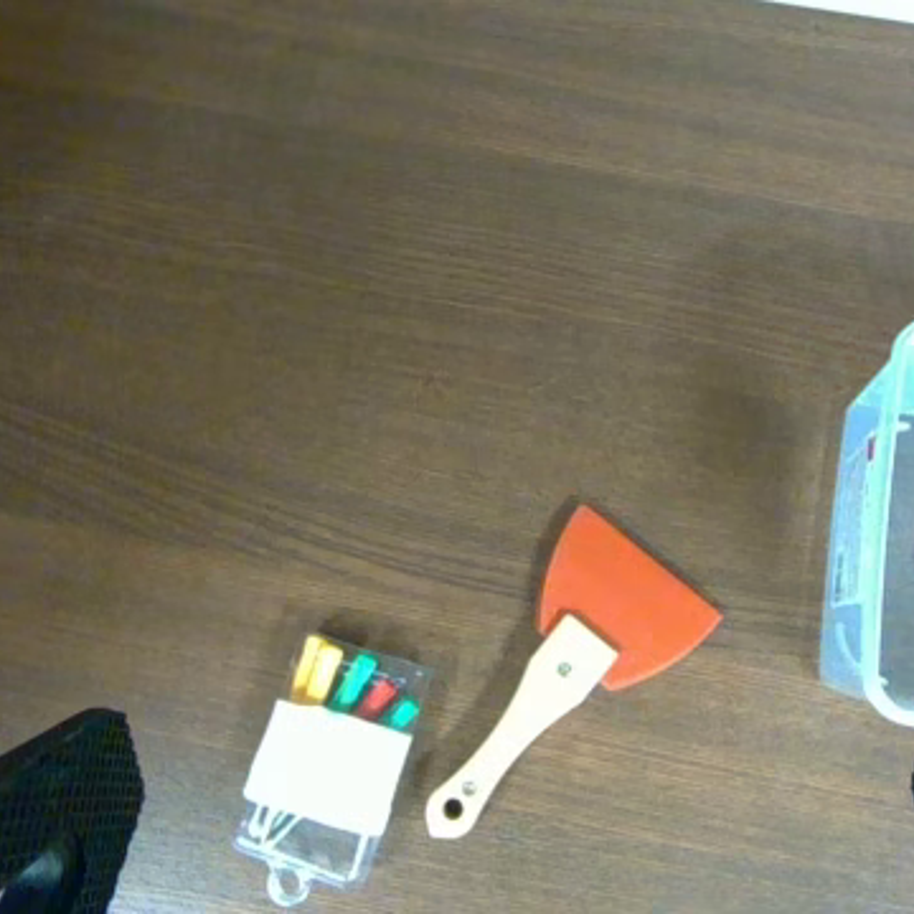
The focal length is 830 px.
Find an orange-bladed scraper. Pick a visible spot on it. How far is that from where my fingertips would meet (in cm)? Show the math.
Where the fingertips would meet: at (524, 750), depth ≈ 9.5 cm
Orange-bladed scraper: at (623, 620), depth ≈ 43.9 cm
Forward = object depth − fingertip depth = 43.9 − 9.5 = 34.4 cm
Right of the fingertips ≈ 4.9 cm
Down from the fingertips ≈ 5.3 cm
Distance = √(forward² + right² + down²) = √(34.4² + 4.9² + 5.3²) = 35.1 cm
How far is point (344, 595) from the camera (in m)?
0.453
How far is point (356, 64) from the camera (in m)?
0.540
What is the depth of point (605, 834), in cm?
42.1
